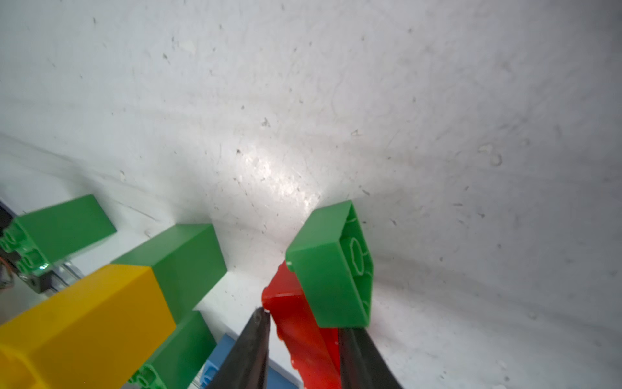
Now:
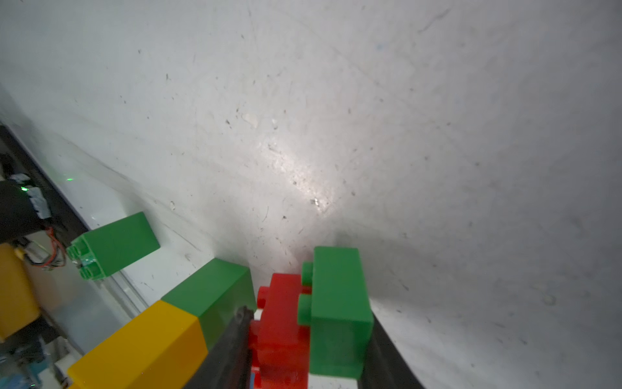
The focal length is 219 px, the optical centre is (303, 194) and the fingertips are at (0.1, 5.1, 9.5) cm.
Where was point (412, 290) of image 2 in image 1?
[373, 194]
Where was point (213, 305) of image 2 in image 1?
[169, 255]
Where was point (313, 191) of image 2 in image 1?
[262, 111]
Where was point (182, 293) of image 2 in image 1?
[134, 254]
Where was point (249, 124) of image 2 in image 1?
[187, 52]
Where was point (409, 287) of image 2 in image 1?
[369, 191]
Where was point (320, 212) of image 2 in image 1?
[272, 133]
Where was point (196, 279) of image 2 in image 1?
[151, 242]
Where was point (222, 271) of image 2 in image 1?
[182, 231]
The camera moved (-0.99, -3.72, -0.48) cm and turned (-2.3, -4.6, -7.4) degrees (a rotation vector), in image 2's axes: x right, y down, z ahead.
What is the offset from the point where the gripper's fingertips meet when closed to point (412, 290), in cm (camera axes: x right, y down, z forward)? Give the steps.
Same point in image 1: (373, 194)
Lens distortion: small
With the camera's turn undone = (373, 194) rotated by (2.3, 4.6, 7.4) degrees = (393, 196)
Parallax in y = 196 - 290 = -94 px
Pixels from centre = 196 - 194 = 2 px
Depth = (focal length * move down - pixels from centre * move ahead) / parallax = (219 * (-3.72) - 2 * (-0.48)) / (-94) = (-814.68 - (-0.96)) / (-94) = -813.72 / (-94) = 8.7 cm
Right of the camera: about 4.4 cm
Down from the camera: about 3.5 cm
From the fingertips = (right, down, depth) - fingertips = (4.4, 3.5, 8.7) - (0.1, 5.1, 9.5) = (4.3, -1.6, -0.8) cm
Would the fingertips close on that exact spot? maybe
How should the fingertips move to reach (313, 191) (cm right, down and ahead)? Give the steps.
Same point in image 1: (262, 111)
Lens distortion: small
With the camera's turn undone = (262, 111) rotated by (2.3, 4.6, 7.4) degrees = (291, 98)
Parallax in y = 98 - 191 = -93 px
Pixels from centre = 98 - 194 = -96 px
Depth = (focal length * move down - pixels from centre * move ahead) / parallax = (219 * (-3.72) - (-96) * (-0.48)) / (-93) = (-814.68 - 46.08) / (-93) = -860.76 / (-93) = 9.3 cm
Right of the camera = (x - centre x) * depth / focal length = (313 - 303) * 9.3 / 219 = 0.4 cm
Down from the camera = (y - centre y) * depth / focal length = (191 - 194) * 9.3 / 219 = -0.1 cm
From the fingertips = (right, down, depth) - fingertips = (0.4, -0.1, 9.3) - (0.1, 5.1, 9.5) = (0.3, -5.2, -0.2) cm
Would the fingertips close on that exact spot? no
